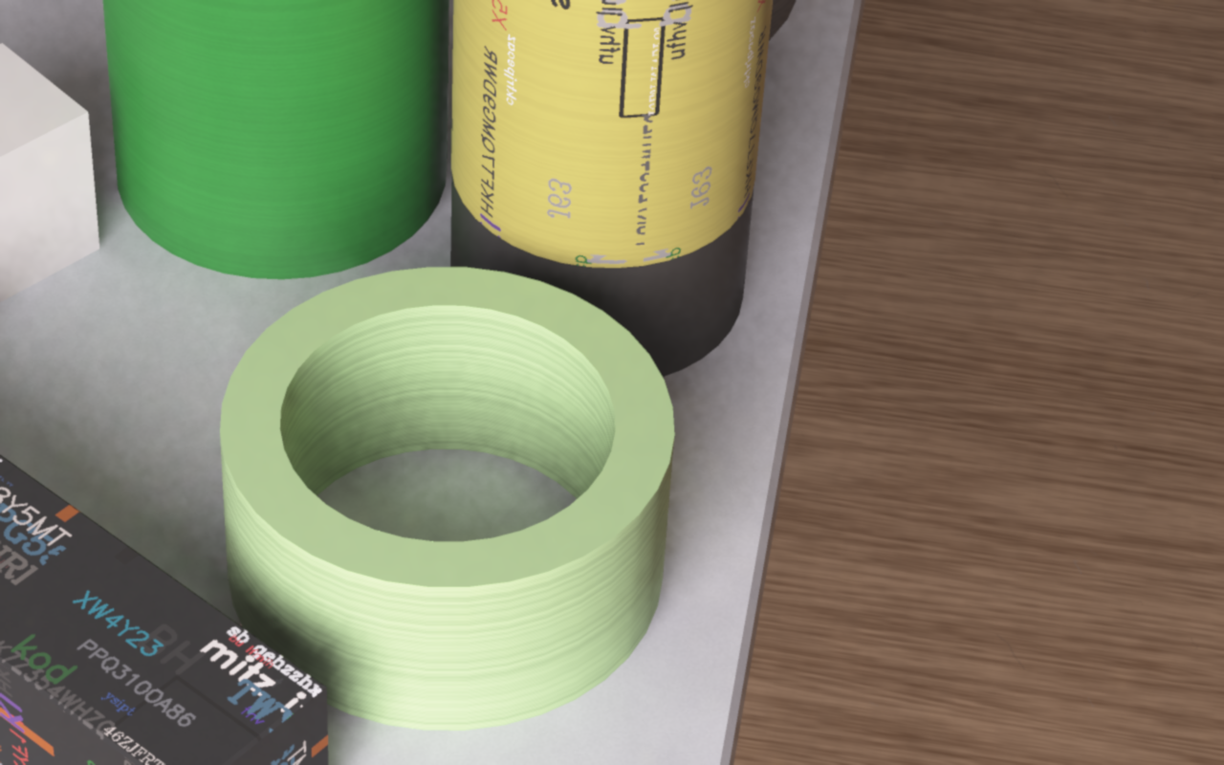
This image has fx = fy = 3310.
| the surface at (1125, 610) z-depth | 1602 millimetres |
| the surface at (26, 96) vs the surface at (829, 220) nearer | The surface at (26, 96) |
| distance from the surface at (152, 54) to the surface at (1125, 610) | 887 millimetres |
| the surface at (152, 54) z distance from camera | 814 millimetres |
